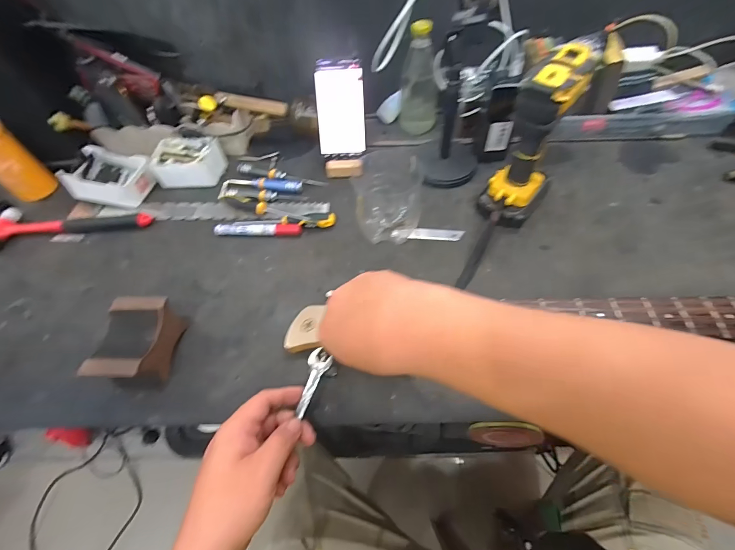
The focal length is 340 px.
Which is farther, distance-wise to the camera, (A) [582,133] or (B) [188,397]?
(A) [582,133]

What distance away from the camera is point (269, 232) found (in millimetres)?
511

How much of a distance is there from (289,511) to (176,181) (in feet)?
1.817

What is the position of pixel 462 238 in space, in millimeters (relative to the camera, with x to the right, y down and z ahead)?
(140, -54, 498)

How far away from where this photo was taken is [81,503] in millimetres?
1009

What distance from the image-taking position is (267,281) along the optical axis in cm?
47.3

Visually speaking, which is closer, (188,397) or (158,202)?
(188,397)

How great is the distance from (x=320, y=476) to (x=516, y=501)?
0.621 meters

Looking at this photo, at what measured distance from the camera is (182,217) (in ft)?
1.800

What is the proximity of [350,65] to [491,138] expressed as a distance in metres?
0.257

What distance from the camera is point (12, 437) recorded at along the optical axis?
1076mm

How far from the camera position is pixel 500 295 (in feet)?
1.421

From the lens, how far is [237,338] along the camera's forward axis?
42.6 centimetres

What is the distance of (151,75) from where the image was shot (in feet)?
1.801

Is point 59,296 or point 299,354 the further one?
point 59,296

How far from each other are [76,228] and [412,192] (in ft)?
1.781

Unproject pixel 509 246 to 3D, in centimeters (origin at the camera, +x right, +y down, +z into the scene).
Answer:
(20.1, -4.1, 47.6)

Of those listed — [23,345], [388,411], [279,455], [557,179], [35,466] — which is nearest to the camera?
[279,455]

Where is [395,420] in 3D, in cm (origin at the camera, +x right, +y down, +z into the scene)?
(3.1, 16.1, 37.0)

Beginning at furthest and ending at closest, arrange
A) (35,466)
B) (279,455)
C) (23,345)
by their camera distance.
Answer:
(35,466)
(23,345)
(279,455)

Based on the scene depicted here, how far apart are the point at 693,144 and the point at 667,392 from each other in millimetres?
637

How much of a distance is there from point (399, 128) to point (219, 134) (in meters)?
0.333

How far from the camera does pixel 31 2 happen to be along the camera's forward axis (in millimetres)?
512
